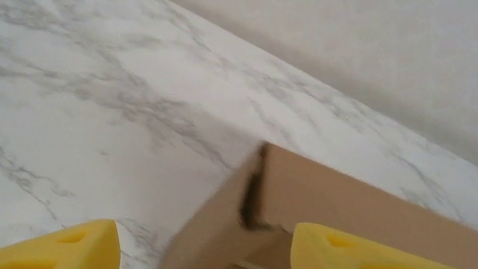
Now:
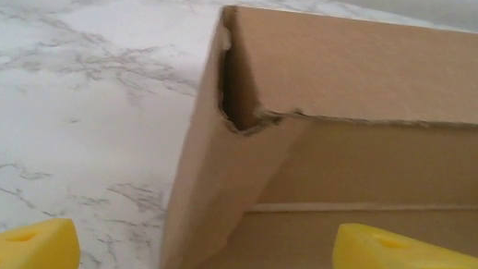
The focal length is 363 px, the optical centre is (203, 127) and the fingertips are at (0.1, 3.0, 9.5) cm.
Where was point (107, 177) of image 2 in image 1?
[117, 210]
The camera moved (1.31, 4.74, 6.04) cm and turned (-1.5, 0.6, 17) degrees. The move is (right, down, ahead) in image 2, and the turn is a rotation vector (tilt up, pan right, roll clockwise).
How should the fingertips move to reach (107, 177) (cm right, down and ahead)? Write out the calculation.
In image 1: (117, 210)
Lens distortion: small
With the camera's turn undone = (117, 210) rotated by (1.5, -0.6, -17) degrees = (140, 222)
Parallax in y = 222 - 177 = 45 px
Pixels from centre = 222 - 127 = 95 px
Depth = (focal length * move down - pixels from centre * move ahead) / parallax = (363 * 4.74 - 95 * 6.04) / 45 = (1720.62 - 573.8) / 45 = 1146.82 / 45 = 25.5 cm
Right of the camera = (x - centre x) * depth / focal length = (107 - 203) * 25.5 / 363 = -6.7 cm
Down from the camera = (y - centre y) * depth / focal length = (177 - 127) * 25.5 / 363 = 3.5 cm
From the fingertips = (right, down, depth) - fingertips = (-6.7, 3.5, 25.5) - (0.1, 3.0, 9.5) = (-6.8, 0.5, 16.0) cm
If I closed now, would that point be between the fingertips? no
